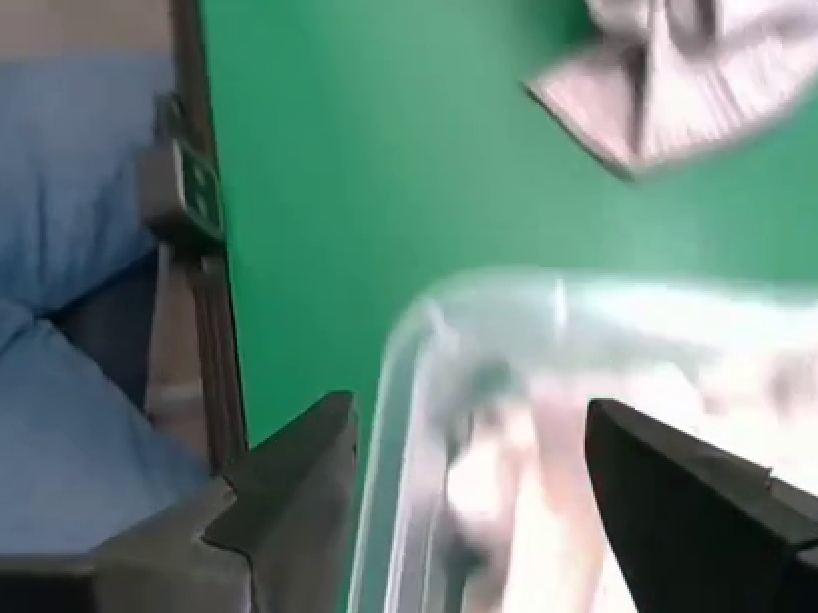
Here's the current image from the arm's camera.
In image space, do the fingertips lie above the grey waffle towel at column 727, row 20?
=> no
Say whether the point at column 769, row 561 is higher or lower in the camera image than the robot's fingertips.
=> lower
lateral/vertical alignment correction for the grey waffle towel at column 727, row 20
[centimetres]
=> 17.2 cm right, then 8.2 cm up
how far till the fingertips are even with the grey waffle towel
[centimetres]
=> 31.8 cm
